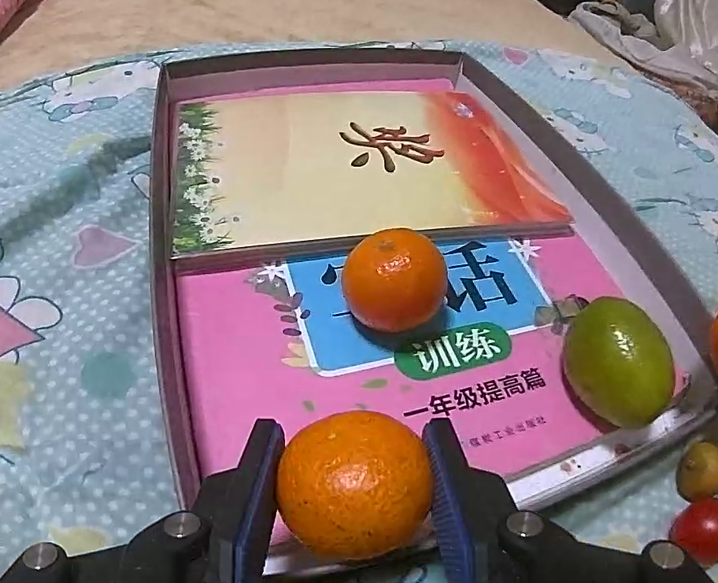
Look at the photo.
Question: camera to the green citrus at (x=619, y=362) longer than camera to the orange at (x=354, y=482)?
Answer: Yes

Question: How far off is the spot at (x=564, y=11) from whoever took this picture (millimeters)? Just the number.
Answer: 1313

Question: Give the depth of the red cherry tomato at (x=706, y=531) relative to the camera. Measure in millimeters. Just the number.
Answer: 128

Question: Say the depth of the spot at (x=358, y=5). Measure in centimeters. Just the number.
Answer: 49.5

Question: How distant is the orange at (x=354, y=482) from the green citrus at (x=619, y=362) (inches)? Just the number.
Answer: 4.5

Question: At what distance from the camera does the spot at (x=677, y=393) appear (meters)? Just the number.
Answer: 0.181

